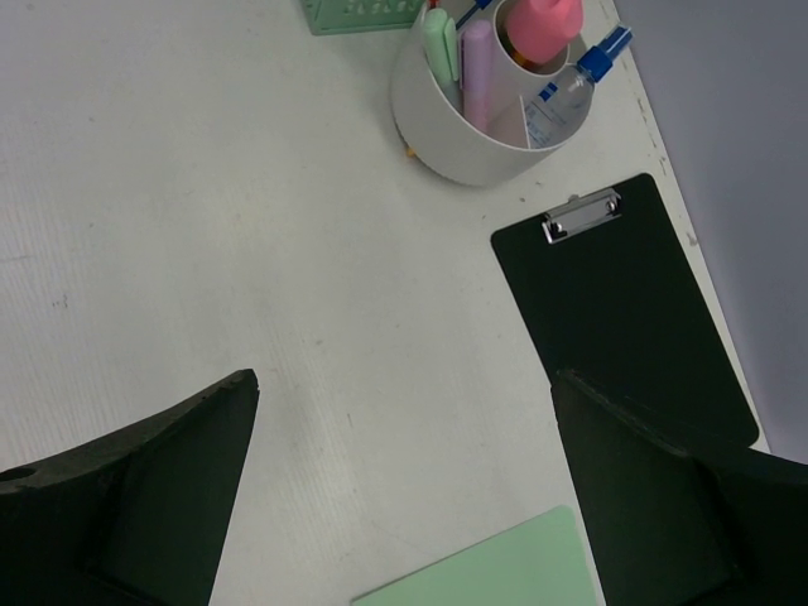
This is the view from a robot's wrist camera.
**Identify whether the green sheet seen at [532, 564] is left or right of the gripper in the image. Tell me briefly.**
right

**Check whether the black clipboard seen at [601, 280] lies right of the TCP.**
Yes

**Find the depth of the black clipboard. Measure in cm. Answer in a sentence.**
It's roughly 47.9 cm from the lens.

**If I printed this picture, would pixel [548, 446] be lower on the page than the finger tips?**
Yes.

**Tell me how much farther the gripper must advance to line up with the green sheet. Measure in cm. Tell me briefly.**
Close to 3.0 cm.

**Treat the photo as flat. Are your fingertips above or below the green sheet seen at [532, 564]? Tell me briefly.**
The fingertips appear above the green sheet seen at [532, 564] in the photo.

